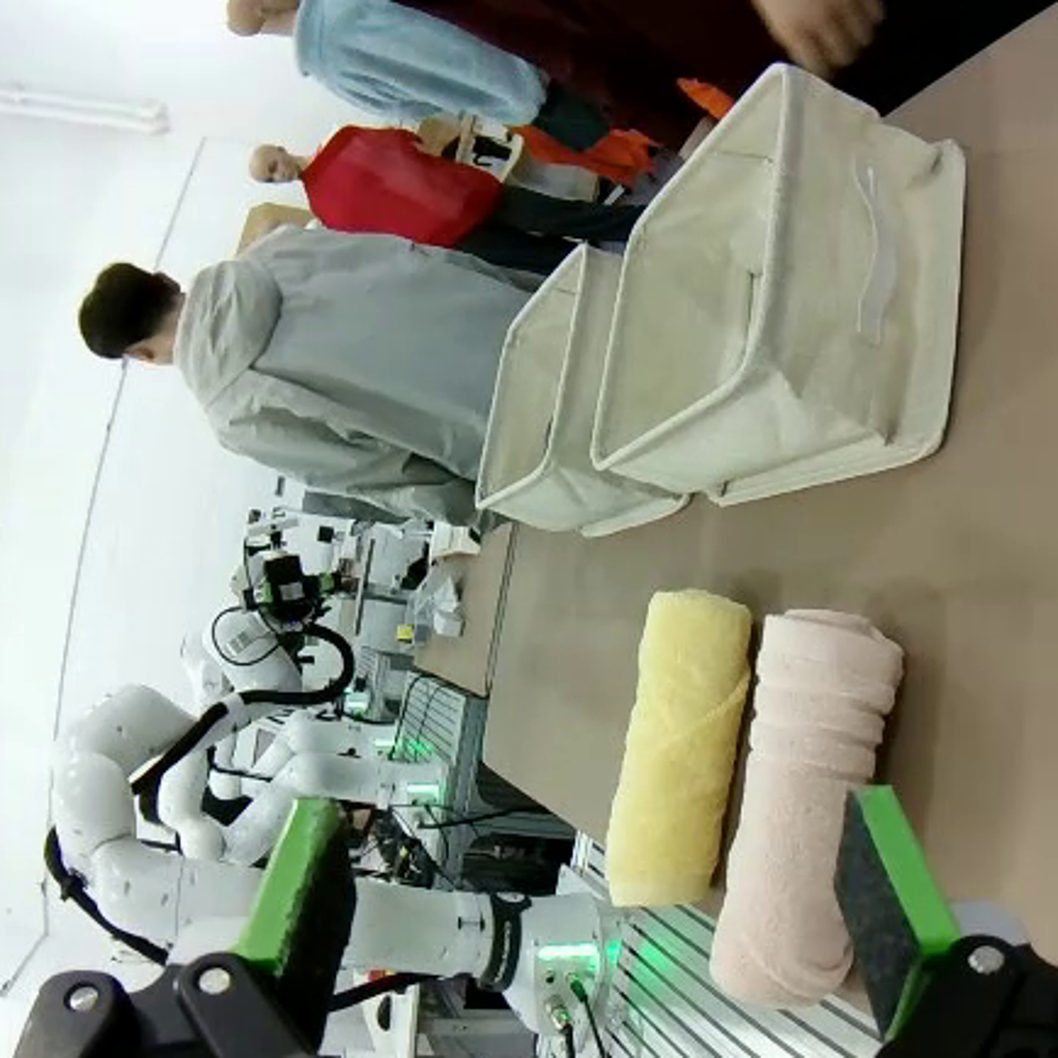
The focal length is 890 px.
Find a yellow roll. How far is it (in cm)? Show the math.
Pixel: (693, 661)
Endpoints: (653, 905), (707, 593)
Size in pixels = sqrt((707 - 653)^2 + (905 - 593)^2) = 317 px
True size ≈ 22.0 cm
Distance from the camera = focal length * true size / size in pixels = 890 * 22.0 / 317 = 61.8 cm
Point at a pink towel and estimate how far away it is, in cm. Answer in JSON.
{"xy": [830, 674], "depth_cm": 44.7}
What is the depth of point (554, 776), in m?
0.973
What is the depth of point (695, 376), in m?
0.711
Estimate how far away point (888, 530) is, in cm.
51.3
